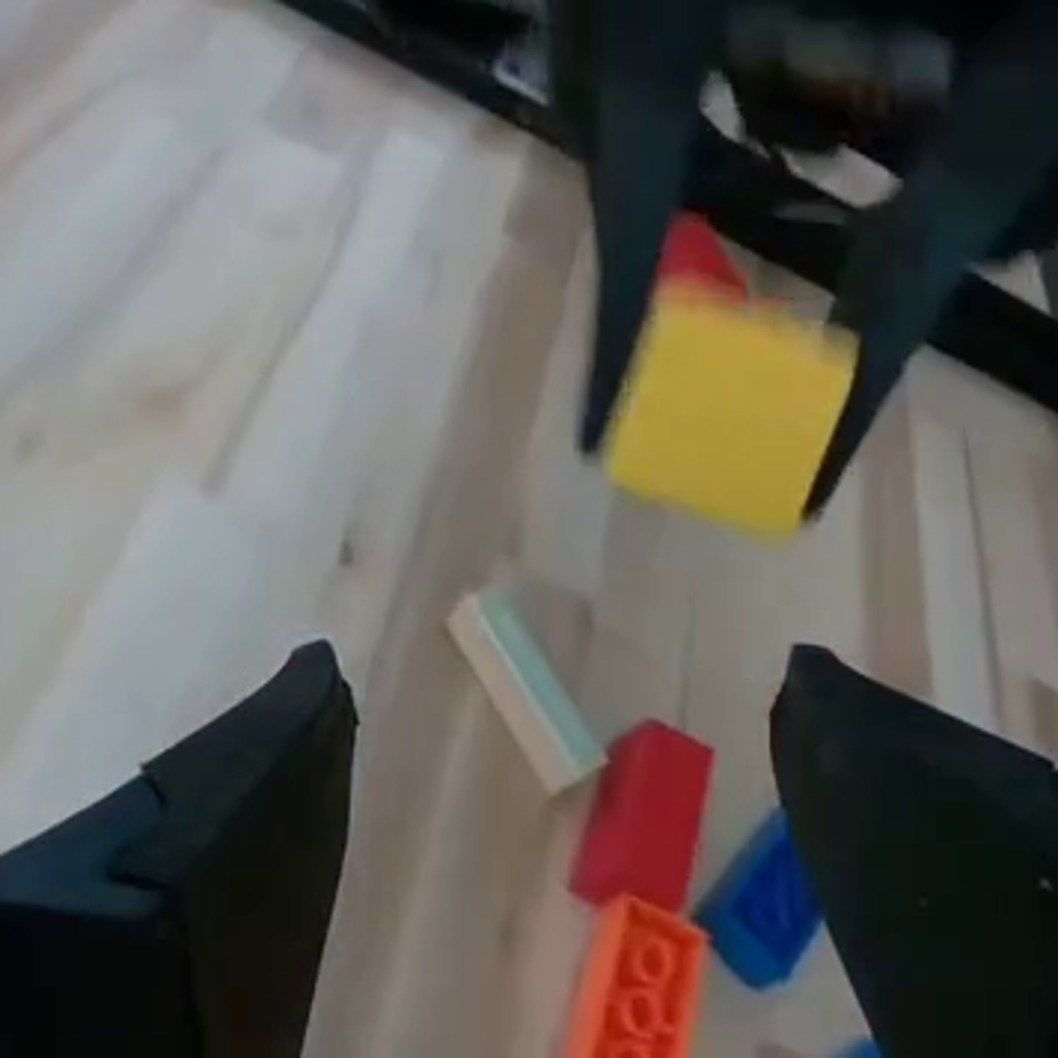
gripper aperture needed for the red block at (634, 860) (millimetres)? About 36 mm.
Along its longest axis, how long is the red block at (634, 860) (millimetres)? About 59 mm.
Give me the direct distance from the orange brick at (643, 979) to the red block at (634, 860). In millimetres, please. About 35 mm.
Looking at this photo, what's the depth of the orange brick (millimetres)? About 295 mm.
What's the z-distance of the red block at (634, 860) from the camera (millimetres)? About 308 mm.
